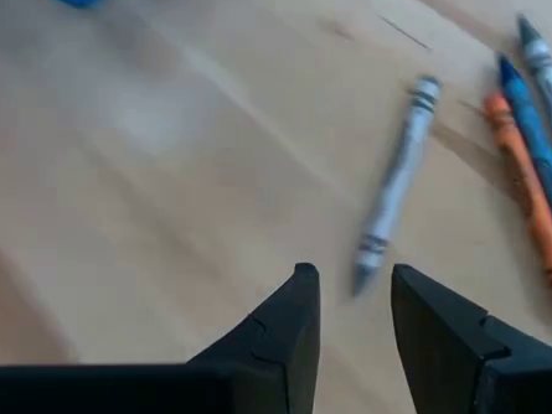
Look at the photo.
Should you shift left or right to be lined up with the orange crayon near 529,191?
right

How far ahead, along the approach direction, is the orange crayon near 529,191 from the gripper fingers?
4.4 centimeters

